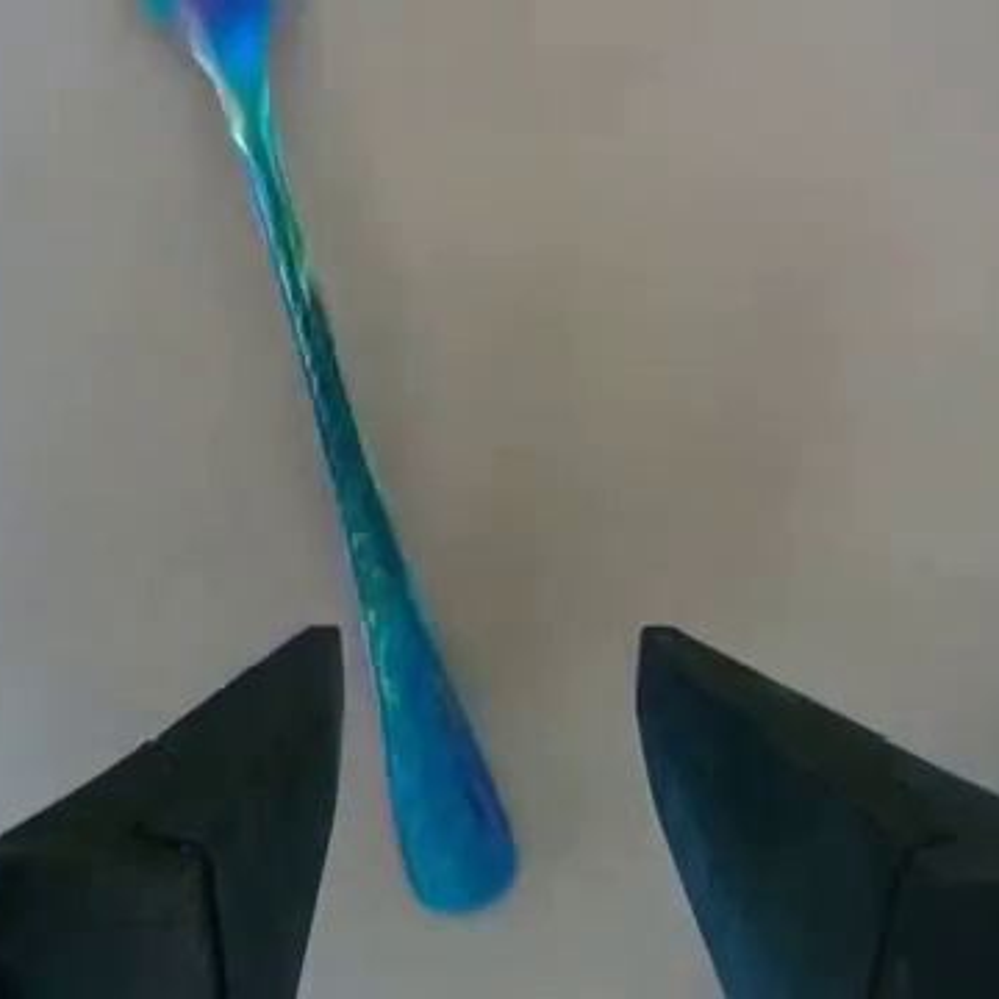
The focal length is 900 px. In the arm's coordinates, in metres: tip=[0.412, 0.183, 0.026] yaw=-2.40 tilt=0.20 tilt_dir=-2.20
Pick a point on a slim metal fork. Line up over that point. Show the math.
Slim metal fork: pixel (345, 500)
Spot straight below the gripper: (458, 606)
Gap right in the image ≈ -0.016 m
Gap up in the image ≈ 0.017 m
Image right, in the arm's axes = (cos(yaw), sin(yaw)) = (cos(-2.40), sin(-2.40)) = (-0.737, -0.675)
Image up, in the arm's axes = (-sin(yaw), cos(yaw)) = (0.675, -0.737)
Move = gap right × image right + gap up × image up = -0.016 × (-0.737, -0.675) + 0.017 × (0.675, -0.737) = (0.023, -0.002) m
Target = tip + move = (0.412, 0.183) + (0.023, -0.002) = (0.435, 0.181) m
Distance to move = √(0.023² + (-0.002)²) = 0.023 m
Already lined up (within 0.02 m)? 0.023 ≥ 0.02, so no
